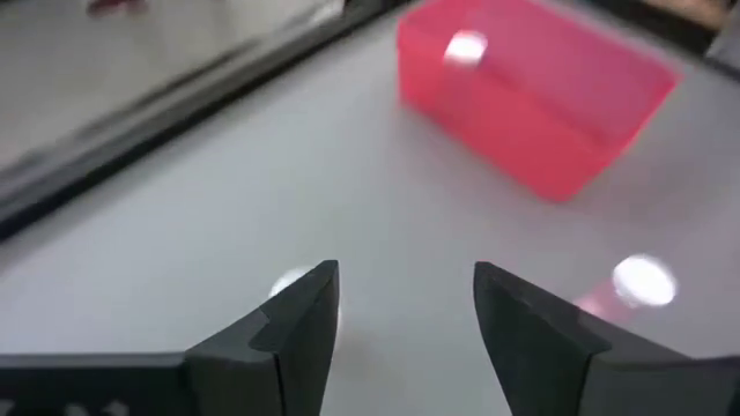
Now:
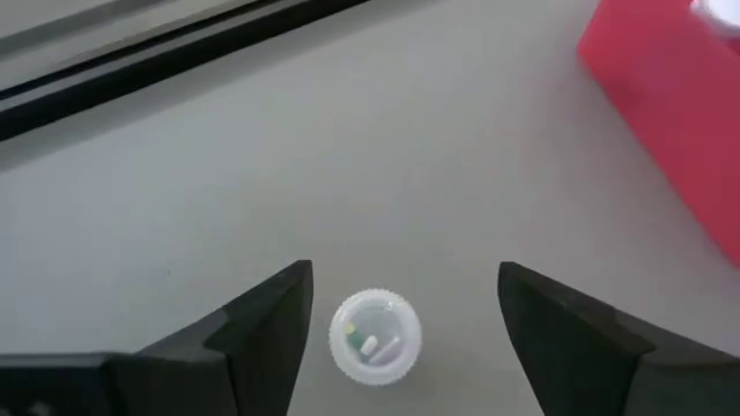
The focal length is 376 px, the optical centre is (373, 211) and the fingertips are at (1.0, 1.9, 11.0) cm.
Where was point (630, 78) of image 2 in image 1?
[440, 103]
